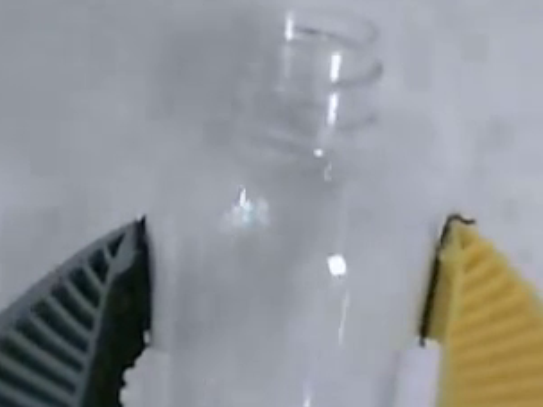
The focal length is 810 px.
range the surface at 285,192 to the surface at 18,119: 1.8 inches
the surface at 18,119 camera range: 4.9 inches
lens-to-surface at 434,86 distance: 5.2 inches
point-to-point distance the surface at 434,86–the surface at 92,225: 2.5 inches
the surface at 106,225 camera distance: 5.5 inches
